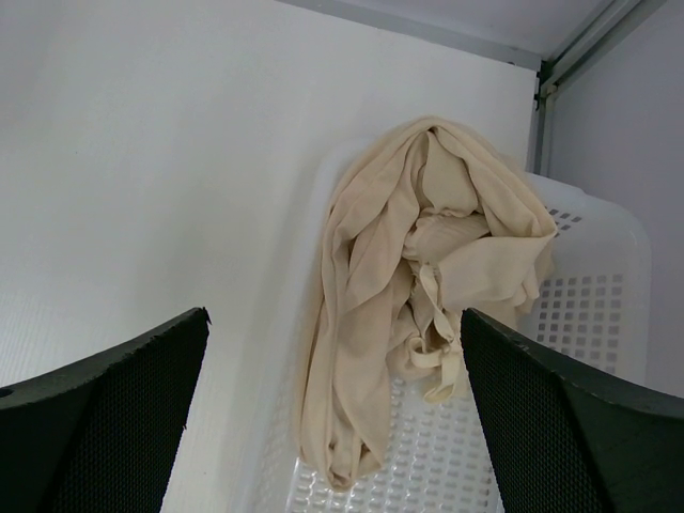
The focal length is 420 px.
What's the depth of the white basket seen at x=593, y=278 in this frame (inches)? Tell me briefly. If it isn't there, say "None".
Around 13.7 in.

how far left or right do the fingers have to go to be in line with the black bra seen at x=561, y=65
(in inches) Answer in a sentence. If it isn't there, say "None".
None

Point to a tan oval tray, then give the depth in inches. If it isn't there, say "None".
None

